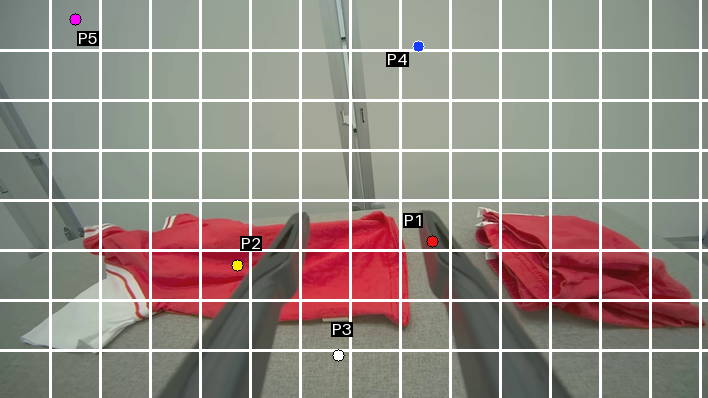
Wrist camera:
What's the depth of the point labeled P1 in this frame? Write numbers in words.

Nine centimetres

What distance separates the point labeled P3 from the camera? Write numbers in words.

Twenty-three centimetres

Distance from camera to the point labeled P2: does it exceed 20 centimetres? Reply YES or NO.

YES

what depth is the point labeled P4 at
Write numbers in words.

Sixty-two centimetres

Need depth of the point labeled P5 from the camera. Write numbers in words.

Sixty-five centimetres

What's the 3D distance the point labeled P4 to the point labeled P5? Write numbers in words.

Eighty-seven centimetres

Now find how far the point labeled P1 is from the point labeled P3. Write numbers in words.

Nineteen centimetres

